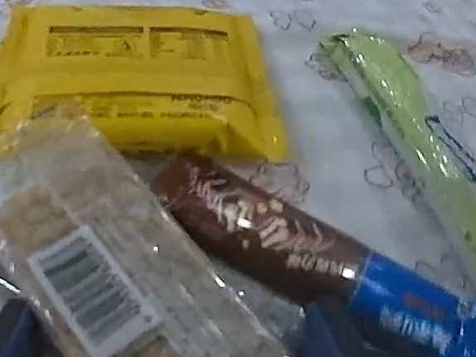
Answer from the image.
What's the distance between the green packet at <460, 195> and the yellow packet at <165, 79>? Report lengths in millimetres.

107 mm

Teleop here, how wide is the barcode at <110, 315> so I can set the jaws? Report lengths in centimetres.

1.7 cm

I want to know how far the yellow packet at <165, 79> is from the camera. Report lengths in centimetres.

16.3 cm

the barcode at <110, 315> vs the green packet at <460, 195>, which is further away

the green packet

